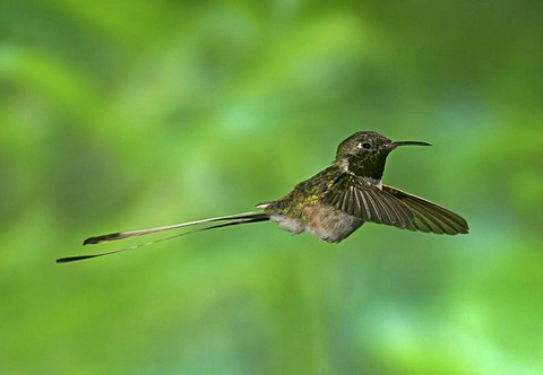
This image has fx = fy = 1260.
Query: Do you think the hummingbird or pixel <110, 28> is closer to the camera?
[A] the hummingbird
[B] pixel <110, 28>
Result: A
Query: Would pixel <19, 218> be more than 20 cm from the camera in this shot?
[A] No
[B] Yes
Result: B
Query: need distance pixel <110, 28> to the hummingbird located at <332, 202>
[A] 13.2 cm
[B] 6.6 cm
[C] 26.6 cm
Result: A
Query: depth of pixel <337, 11>
[A] 32.4 cm
[B] 46.9 cm
Result: B
Query: Estimate the true distance between pixel <337, 11> and pixel <70, 46>.
[A] 13.9 cm
[B] 9.9 cm
Result: B
Query: Tell me the distance from the viewpoint to pixel <70, 46>.
[A] 27.8 cm
[B] 123.6 cm
[C] 75.2 cm
[D] 45.7 cm
Result: D
